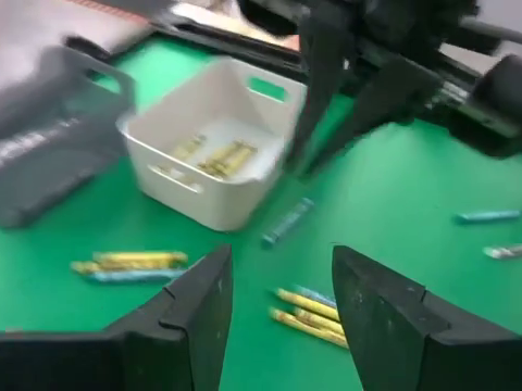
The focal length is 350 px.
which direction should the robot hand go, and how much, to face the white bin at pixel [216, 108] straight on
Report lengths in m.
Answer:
0.059m to the left and 0.009m up
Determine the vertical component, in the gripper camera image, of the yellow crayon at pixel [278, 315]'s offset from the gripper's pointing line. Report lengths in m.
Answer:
0.139m down
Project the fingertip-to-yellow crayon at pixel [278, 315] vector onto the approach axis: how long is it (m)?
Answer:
0.149m
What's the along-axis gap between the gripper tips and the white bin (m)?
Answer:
0.387m
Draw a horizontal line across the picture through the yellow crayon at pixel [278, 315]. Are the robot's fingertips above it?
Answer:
yes
